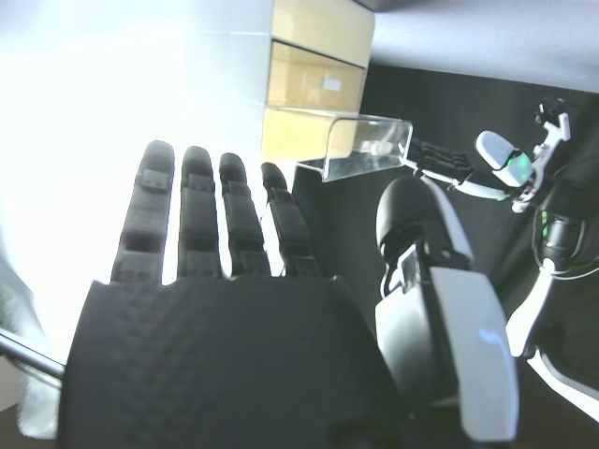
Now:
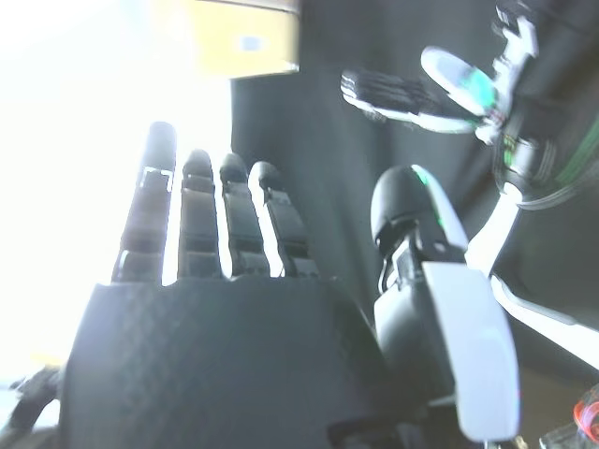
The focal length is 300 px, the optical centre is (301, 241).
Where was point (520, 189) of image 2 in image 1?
[554, 260]
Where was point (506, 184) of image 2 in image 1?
[545, 260]
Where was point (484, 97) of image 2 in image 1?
[522, 174]
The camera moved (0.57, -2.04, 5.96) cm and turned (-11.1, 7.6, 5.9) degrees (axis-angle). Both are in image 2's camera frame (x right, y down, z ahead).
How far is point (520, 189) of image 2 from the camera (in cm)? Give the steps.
Match in image 1: (554, 260)
Lens distortion: too large to triangulate
Depth ≈ 48.4 cm
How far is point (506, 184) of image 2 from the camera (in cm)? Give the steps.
Match in image 1: (545, 260)
Lens distortion: too large to triangulate
Depth ≈ 49.8 cm
